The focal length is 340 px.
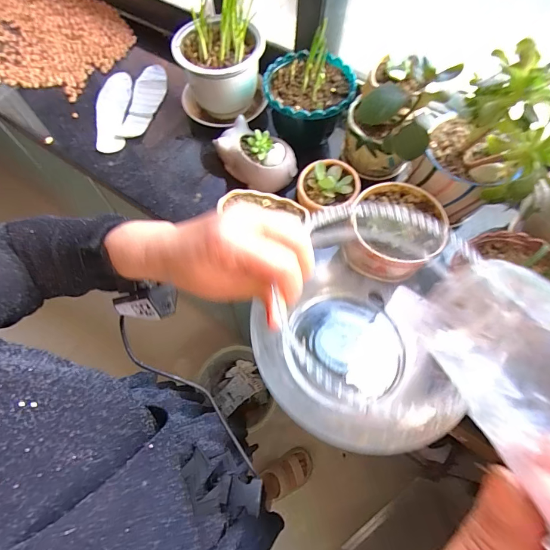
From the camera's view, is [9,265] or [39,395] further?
[9,265]

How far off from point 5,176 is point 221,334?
53.58 inches

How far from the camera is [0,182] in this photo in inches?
63.49

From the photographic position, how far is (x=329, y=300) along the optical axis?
0.339m

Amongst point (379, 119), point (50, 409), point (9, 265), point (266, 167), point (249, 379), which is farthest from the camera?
point (249, 379)

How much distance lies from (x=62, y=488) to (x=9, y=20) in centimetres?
101.6

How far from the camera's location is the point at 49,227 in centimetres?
30.9

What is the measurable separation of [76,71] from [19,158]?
46.18 inches

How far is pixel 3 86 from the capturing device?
0.666 metres

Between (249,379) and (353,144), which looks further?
(249,379)

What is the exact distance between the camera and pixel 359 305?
1.121 ft

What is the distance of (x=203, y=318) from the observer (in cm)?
135.3

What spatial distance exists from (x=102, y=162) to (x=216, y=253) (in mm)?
528

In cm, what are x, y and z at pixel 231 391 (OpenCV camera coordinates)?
(-15.3, 39.4, 116.8)

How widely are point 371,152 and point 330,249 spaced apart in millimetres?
289

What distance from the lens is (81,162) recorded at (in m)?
0.601

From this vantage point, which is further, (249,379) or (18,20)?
(249,379)

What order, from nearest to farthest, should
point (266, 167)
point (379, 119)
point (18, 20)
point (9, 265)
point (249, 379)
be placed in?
point (9, 265) → point (379, 119) → point (266, 167) → point (18, 20) → point (249, 379)

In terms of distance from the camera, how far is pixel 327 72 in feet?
1.793

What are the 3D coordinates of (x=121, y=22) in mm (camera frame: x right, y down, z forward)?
(-358, -590, 750)

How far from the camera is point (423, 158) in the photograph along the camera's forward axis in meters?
0.487

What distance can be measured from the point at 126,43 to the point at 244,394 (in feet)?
3.414

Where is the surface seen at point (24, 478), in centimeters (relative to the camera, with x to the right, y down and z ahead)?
(-13.9, 11.2, 18.5)
